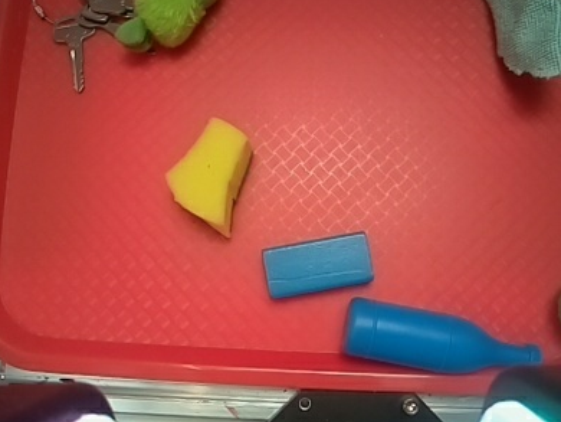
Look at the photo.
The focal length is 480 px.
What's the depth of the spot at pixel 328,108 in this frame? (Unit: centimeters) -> 31 cm.
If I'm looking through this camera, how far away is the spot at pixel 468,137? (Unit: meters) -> 0.30 m.
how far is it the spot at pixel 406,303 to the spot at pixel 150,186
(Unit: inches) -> 7 in.
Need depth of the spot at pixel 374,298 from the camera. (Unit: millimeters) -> 287 mm.
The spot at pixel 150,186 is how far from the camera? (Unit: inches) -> 12 in.
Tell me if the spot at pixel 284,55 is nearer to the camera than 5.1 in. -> No.
